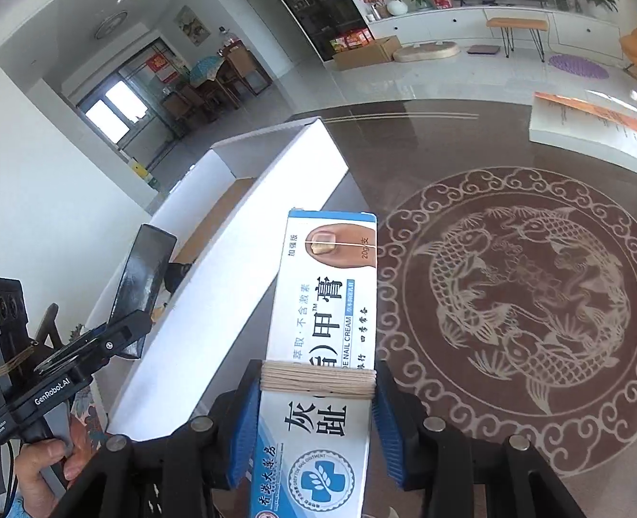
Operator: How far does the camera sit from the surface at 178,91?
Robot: 4121 mm.
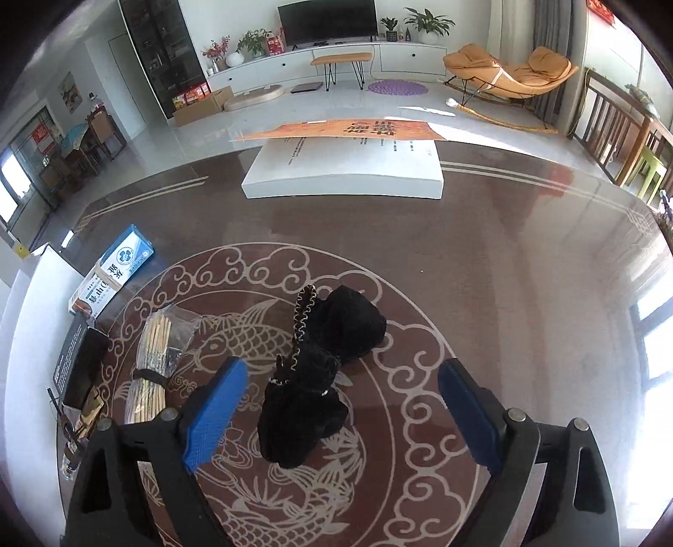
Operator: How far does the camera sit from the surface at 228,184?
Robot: 293 mm.
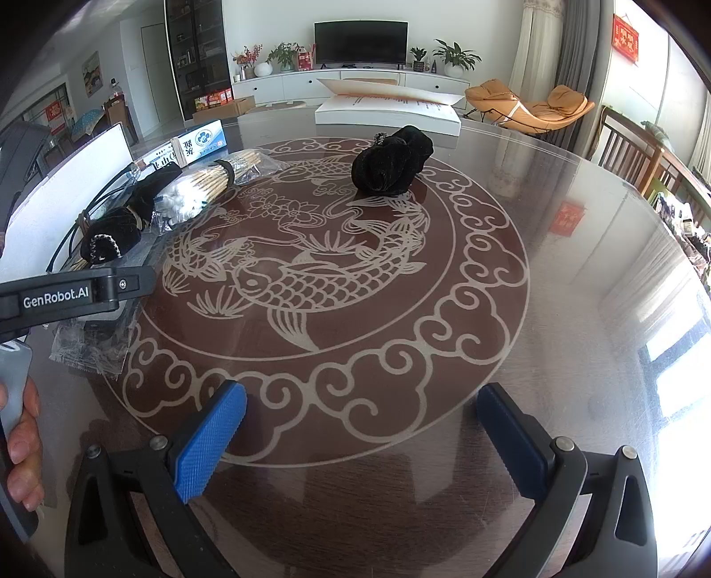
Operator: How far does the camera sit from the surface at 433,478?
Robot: 94 mm.
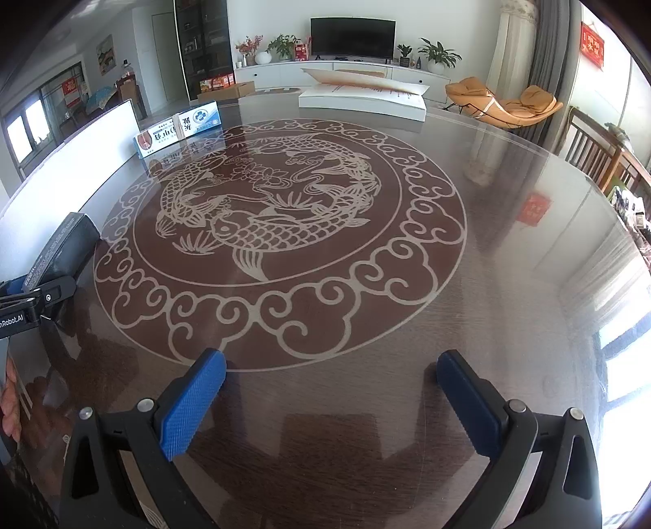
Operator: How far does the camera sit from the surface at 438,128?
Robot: 307 mm.
